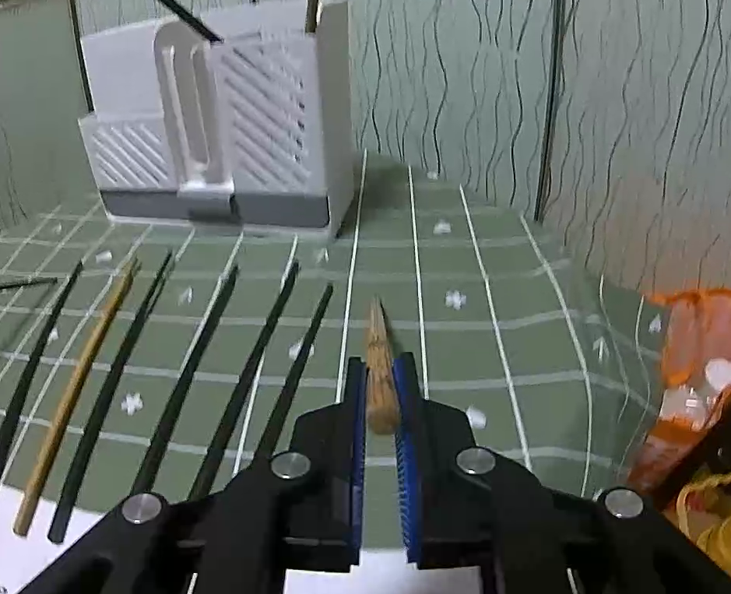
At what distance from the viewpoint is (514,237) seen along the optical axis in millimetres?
382

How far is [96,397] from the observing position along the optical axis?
10.10 inches

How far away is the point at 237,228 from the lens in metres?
0.397

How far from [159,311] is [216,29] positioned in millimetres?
249

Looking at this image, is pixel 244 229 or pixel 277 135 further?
pixel 244 229

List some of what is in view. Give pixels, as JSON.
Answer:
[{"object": "wooden chopstick", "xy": [377, 356]}]

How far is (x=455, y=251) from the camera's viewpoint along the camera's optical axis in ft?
1.218

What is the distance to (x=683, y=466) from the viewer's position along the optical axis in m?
0.465

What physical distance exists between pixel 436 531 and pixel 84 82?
3.528 ft

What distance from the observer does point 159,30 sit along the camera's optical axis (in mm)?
305

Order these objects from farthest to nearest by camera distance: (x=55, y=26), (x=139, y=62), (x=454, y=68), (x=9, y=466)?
1. (x=55, y=26)
2. (x=454, y=68)
3. (x=139, y=62)
4. (x=9, y=466)

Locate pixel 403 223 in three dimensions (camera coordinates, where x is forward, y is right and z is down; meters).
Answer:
(0.409, 0.033, -0.064)

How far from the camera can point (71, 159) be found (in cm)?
84.7

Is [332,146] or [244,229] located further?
[244,229]

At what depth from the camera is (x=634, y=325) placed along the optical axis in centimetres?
33.2

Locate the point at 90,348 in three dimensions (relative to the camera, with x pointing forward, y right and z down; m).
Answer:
(0.281, -0.183, 0.037)

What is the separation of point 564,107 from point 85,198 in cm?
61.0

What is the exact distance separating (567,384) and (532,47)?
0.483 meters
